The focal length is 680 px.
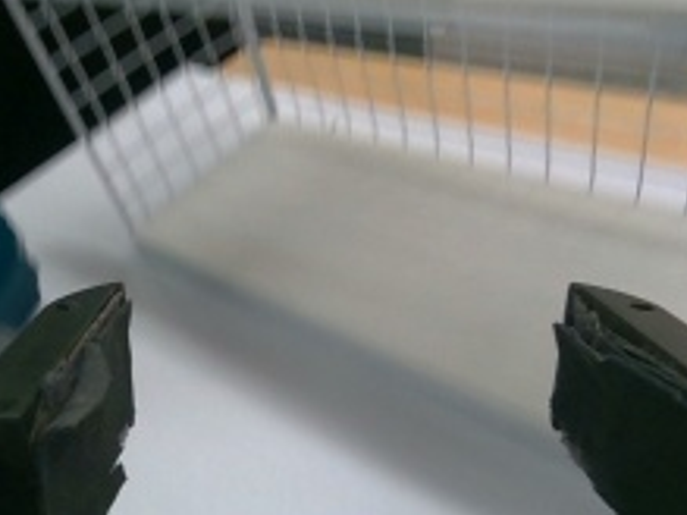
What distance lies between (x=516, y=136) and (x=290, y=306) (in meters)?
0.190

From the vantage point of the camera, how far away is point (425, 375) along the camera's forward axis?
0.333m

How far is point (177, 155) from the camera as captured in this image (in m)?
0.554

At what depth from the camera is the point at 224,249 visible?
0.432 meters

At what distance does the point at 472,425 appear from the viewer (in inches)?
12.54

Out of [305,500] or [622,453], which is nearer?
[622,453]

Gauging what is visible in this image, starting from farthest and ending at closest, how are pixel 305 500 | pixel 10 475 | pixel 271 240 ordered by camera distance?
pixel 271 240
pixel 305 500
pixel 10 475

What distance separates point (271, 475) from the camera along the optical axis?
319mm

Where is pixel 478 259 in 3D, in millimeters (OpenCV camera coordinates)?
(72, 1, 377)

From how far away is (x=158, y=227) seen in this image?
0.465m

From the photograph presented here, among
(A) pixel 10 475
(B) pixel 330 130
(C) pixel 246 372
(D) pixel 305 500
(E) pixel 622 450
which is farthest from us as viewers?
(B) pixel 330 130

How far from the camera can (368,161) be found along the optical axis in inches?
18.35

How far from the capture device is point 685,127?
1.394ft

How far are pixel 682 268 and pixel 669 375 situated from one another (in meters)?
0.293

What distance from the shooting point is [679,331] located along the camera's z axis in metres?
0.088

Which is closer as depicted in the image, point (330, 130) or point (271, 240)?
point (271, 240)

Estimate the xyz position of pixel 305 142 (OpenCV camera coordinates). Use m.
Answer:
(-0.028, -0.083, 0.499)

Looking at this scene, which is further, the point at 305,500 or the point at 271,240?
the point at 271,240

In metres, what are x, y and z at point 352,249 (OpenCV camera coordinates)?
(0.005, -0.004, 0.404)

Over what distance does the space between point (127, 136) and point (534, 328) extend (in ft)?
1.346

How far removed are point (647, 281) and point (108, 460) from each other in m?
0.314

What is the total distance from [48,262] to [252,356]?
20.5 cm

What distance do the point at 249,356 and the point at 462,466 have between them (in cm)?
13.4
